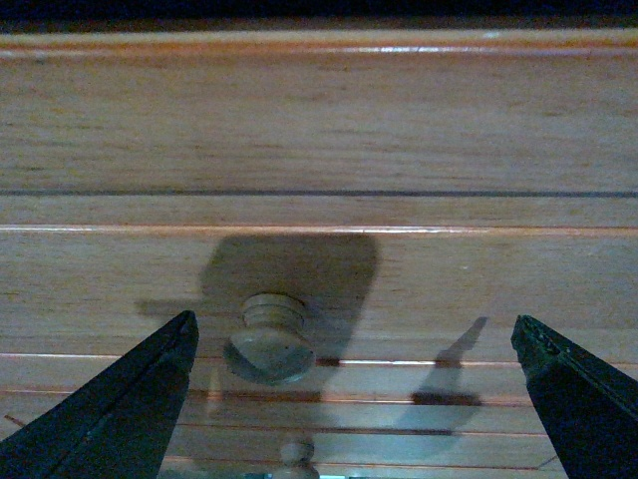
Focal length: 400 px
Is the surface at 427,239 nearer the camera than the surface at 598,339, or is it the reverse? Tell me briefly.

The surface at 427,239 is in front.

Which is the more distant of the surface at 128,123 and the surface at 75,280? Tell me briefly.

The surface at 75,280 is the more distant one.

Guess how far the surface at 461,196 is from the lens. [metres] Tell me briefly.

Maybe 0.081 m.

